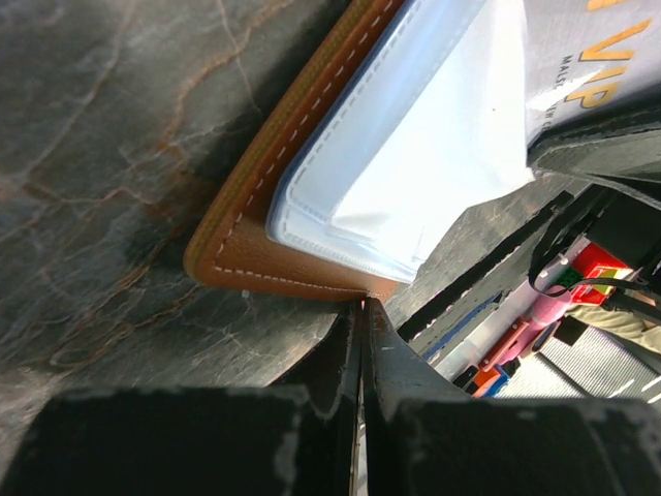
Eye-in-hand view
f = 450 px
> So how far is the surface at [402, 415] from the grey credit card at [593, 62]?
~3.7 inches
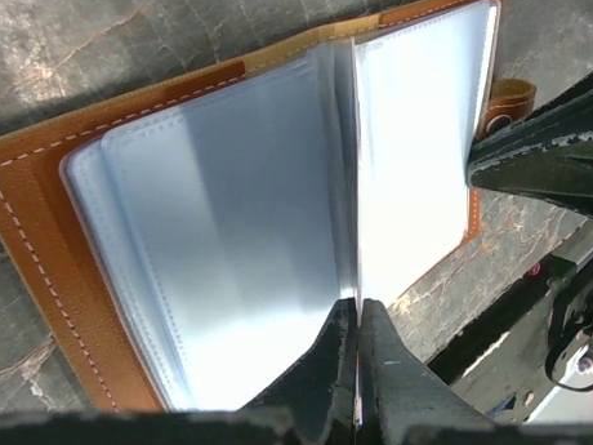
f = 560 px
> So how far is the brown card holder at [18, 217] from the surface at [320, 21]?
~3.3 inches
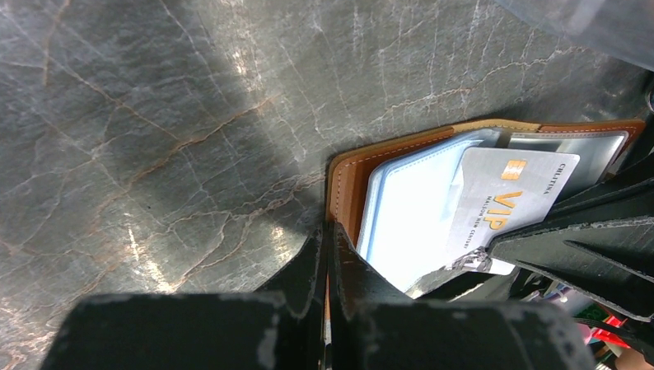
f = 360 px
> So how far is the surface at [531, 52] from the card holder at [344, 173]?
~3.7 inches
